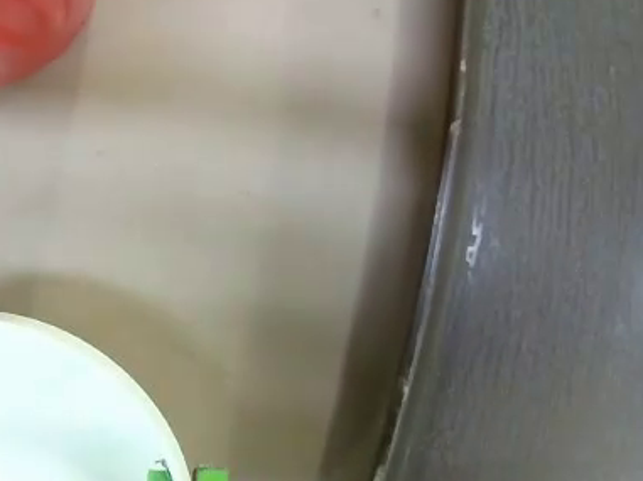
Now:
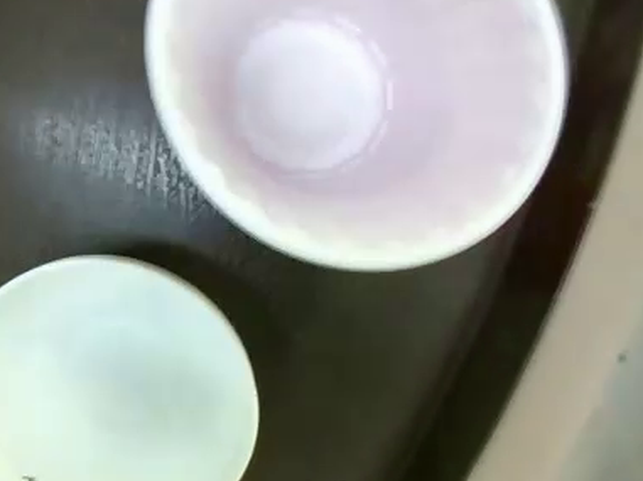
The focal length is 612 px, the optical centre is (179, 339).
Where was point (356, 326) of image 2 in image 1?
out of view
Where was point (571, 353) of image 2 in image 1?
out of view
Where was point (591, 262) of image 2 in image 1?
out of view
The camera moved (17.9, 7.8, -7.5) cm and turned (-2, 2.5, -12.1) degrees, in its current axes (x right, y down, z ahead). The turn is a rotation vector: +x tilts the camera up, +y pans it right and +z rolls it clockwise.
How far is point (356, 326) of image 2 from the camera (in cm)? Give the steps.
Same point in image 1: out of view, so can't triangulate
Depth ~ 25.7 cm
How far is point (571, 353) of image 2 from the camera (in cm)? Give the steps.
Same point in image 1: out of view, so can't triangulate
Depth ~ 25.5 cm
